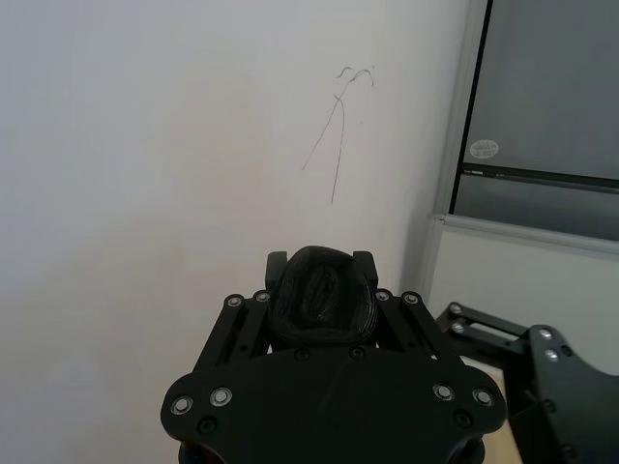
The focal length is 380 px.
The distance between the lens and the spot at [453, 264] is 107.6 cm.
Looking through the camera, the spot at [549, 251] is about 96.2 cm away.
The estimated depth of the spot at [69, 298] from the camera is 18.8 cm.
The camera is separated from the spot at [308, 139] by 38.6 cm.
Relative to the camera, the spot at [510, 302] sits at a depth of 102.1 cm.
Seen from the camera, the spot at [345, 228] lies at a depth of 54.0 cm.
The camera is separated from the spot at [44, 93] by 15.7 cm.
